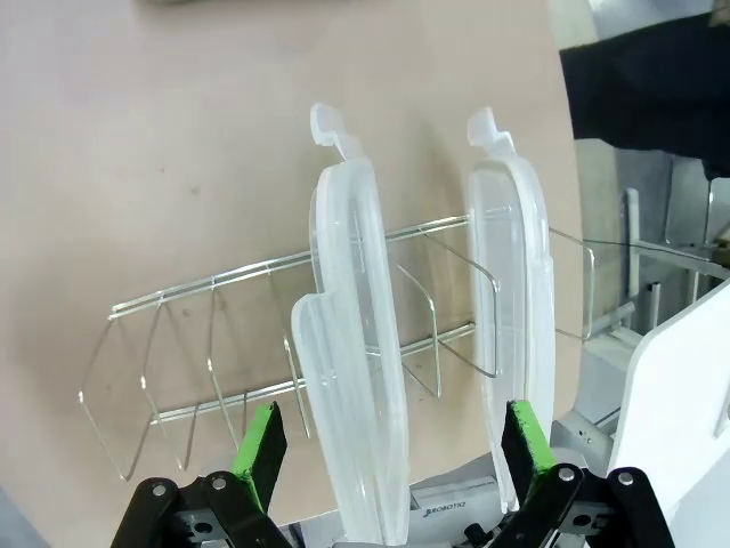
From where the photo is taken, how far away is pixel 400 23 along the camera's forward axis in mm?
250

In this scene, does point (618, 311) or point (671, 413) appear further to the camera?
point (618, 311)

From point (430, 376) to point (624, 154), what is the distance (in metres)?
1.58

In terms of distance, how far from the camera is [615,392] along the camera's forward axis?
51.37 inches

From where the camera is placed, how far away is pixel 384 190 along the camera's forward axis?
0.920 ft

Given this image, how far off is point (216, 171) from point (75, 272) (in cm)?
12.0

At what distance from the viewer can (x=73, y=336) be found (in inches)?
9.49

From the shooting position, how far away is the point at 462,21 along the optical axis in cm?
26.1

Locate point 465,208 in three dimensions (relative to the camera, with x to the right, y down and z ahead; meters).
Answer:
(0.075, -0.058, 0.301)

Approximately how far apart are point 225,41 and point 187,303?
0.17 metres

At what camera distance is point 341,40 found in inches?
9.58

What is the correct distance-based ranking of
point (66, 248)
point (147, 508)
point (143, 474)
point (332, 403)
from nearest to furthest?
point (147, 508) < point (332, 403) < point (66, 248) < point (143, 474)

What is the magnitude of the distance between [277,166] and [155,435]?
220 mm

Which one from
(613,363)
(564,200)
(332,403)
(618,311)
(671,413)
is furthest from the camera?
(618,311)

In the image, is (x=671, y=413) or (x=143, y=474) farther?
(x=671, y=413)

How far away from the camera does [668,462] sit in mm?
556

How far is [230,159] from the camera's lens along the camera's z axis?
0.806ft

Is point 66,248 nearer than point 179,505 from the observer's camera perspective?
No

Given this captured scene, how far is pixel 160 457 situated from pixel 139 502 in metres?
0.24

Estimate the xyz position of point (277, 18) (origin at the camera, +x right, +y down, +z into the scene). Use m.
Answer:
(-0.057, -0.174, 0.228)

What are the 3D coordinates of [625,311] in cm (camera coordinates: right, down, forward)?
(117.1, 11.6, 161.2)

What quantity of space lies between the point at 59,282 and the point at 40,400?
10.1cm

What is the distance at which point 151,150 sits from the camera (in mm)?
229
